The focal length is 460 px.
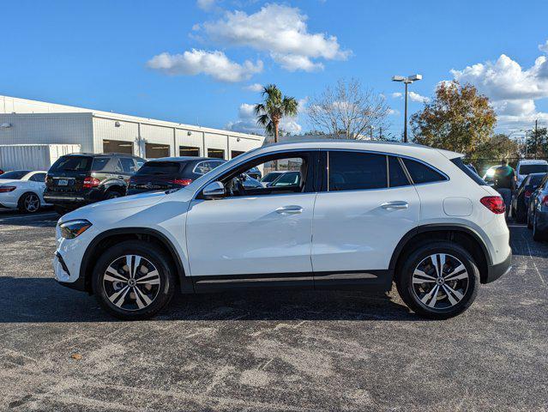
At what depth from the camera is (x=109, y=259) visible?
4457 mm

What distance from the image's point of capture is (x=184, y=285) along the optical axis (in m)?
4.48

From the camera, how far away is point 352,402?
120 inches

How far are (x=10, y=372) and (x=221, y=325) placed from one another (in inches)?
69.8

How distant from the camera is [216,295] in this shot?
542 cm

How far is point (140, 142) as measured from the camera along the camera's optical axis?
30.9 meters

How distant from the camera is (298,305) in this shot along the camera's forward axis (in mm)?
5051

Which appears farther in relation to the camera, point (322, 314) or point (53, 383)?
point (322, 314)

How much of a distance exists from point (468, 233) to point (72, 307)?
13.9 feet

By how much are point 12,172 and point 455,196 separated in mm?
15460

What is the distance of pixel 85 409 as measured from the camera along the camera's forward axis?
297cm

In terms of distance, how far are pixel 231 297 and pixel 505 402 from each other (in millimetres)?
3071

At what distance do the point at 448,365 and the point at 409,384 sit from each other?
50cm

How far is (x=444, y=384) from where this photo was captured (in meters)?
3.27

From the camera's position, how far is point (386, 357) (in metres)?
3.72

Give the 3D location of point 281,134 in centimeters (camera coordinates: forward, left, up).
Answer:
(7312, -123, 1137)

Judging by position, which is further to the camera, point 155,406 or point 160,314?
point 160,314

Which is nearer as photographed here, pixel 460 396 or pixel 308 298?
pixel 460 396

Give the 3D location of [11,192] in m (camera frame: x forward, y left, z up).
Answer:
(14.47, 8.25, 0.42)

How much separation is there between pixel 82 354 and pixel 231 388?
1.42m

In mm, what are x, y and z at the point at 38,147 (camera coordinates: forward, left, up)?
(24156, 12372, 3082)

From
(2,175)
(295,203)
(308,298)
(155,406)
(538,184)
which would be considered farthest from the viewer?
(2,175)

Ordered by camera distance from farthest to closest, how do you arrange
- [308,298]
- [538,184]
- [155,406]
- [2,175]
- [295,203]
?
[2,175]
[538,184]
[308,298]
[295,203]
[155,406]
